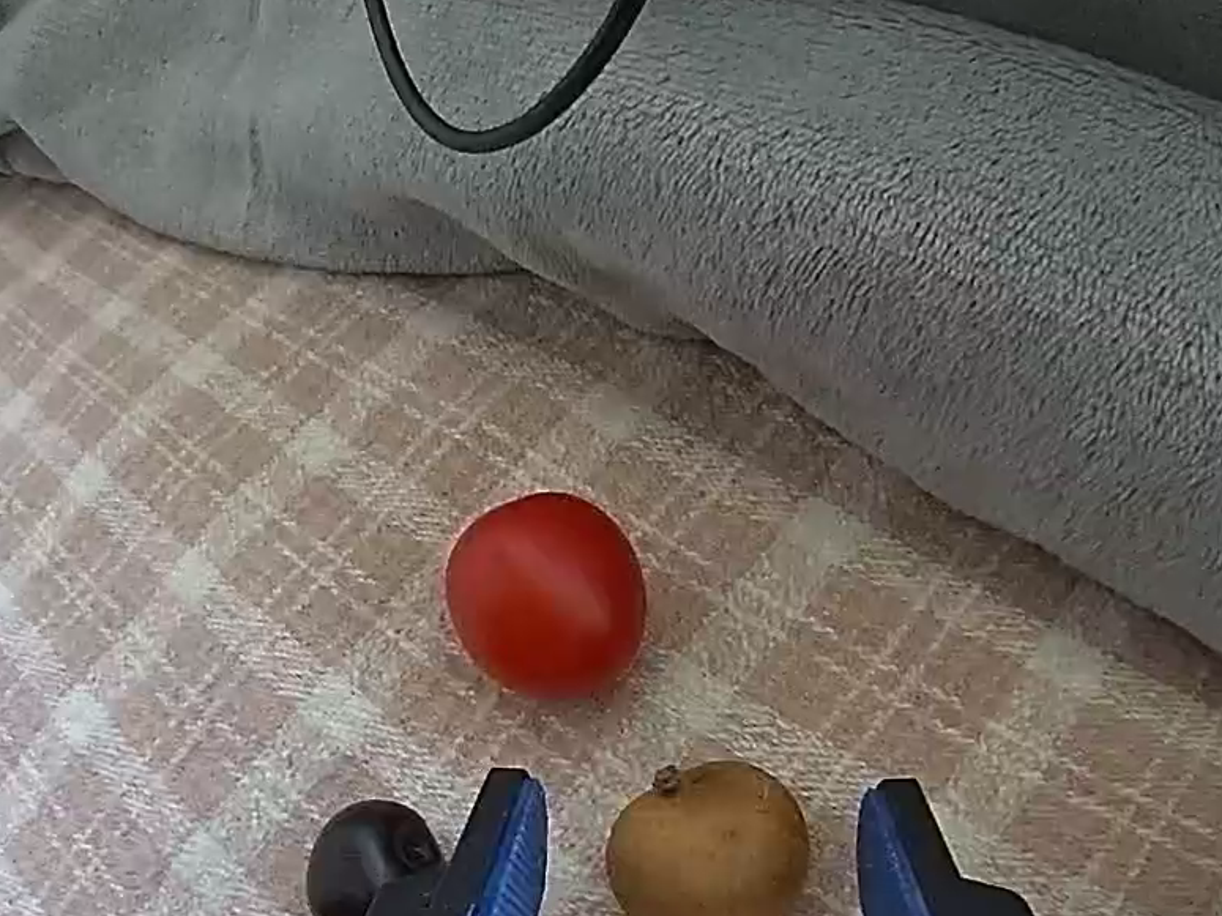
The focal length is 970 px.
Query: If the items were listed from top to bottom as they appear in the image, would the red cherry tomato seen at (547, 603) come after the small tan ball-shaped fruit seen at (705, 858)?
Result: No
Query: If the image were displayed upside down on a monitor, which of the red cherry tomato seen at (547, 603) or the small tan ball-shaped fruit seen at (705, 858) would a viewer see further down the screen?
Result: The red cherry tomato
